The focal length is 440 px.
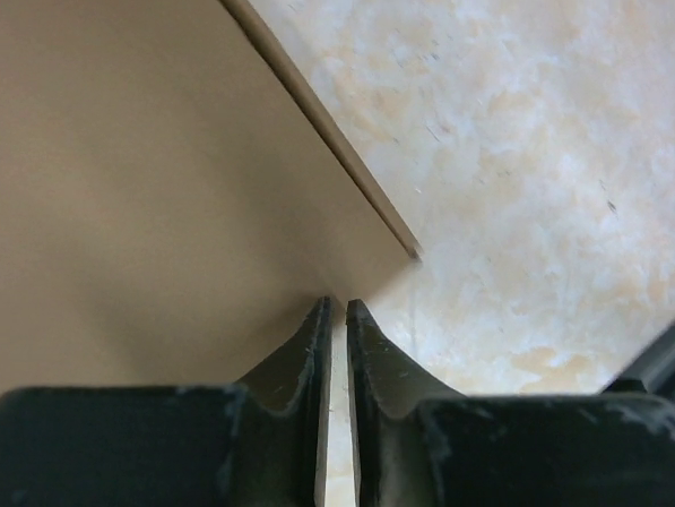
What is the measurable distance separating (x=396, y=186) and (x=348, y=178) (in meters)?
0.027

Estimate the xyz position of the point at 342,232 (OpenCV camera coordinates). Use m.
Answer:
(0.002, -0.010, 0.218)

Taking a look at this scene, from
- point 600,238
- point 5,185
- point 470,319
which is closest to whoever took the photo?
point 5,185

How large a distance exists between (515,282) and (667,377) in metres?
0.123

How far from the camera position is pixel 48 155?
7.25 inches

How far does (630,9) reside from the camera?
0.277m

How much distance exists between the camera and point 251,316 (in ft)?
0.675

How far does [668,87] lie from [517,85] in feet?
0.381

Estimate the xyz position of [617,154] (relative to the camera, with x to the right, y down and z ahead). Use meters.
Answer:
(0.174, -0.061, 0.269)

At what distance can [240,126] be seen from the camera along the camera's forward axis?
0.676ft

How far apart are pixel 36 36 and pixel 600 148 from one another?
0.300 meters

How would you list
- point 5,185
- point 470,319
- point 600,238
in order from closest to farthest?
1. point 5,185
2. point 470,319
3. point 600,238

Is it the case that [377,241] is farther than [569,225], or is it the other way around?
[569,225]

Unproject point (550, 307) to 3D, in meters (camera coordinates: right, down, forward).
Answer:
(0.122, 0.031, 0.251)

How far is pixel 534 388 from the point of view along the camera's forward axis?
9.68 inches

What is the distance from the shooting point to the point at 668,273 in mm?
275

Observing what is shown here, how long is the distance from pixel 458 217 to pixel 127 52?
0.178 m

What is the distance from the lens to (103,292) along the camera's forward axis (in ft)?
0.620

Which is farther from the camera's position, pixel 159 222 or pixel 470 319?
pixel 470 319

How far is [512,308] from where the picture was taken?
0.803ft

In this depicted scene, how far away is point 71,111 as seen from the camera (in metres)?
0.187

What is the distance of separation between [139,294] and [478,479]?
0.189 m

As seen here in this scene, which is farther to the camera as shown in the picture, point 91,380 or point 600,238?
point 600,238
